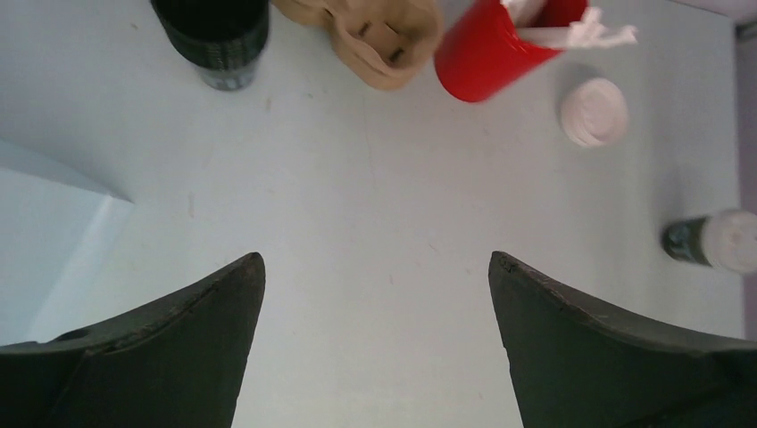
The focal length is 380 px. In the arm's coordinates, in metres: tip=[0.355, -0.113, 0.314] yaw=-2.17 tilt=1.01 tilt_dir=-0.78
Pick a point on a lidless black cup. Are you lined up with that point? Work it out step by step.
Lidless black cup: at (219, 42)
Where the gripper would land if lowered straight down: (305, 257)
Offset right in the picture ≈ -0.083 m
Offset up in the picture ≈ 0.166 m
Picture right, in the arm's axes = (cos(yaw), sin(yaw)) = (cos(-2.17), sin(-2.17)) = (-0.564, -0.826)
Picture up, in the arm's axes = (-sin(yaw), cos(yaw)) = (0.826, -0.564)
Move = offset right × picture right + offset up × picture up = -0.083 × (-0.564, -0.826) + 0.166 × (0.826, -0.564) = (0.184, -0.025) m
Goal = tip + move = (0.355, -0.113) + (0.184, -0.025) = (0.539, -0.138) m
Length of the move = √(0.184² + (-0.025)²) = 0.186 m
Lined up (within 0.02 m)? 0.186 ≥ 0.02, so no
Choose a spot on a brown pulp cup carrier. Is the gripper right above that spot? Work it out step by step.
Brown pulp cup carrier: at (387, 31)
Where the gripper would land if lowered straight down: (305, 257)
Offset right in the picture ≈ 0.084 m
Offset up in the picture ≈ 0.261 m
Picture right, in the arm's axes = (cos(yaw), sin(yaw)) = (cos(-2.17), sin(-2.17)) = (-0.564, -0.826)
Picture up, in the arm's axes = (-sin(yaw), cos(yaw)) = (0.826, -0.564)
Move = offset right × picture right + offset up × picture up = 0.084 × (-0.564, -0.826) + 0.261 × (0.826, -0.564) = (0.168, -0.217) m
Goal = tip + move = (0.355, -0.113) + (0.168, -0.217) = (0.523, -0.330) m
Length of the move = √(0.168² + (-0.217)²) = 0.274 m
Lined up (within 0.02 m)? 0.274 ≥ 0.02, so no
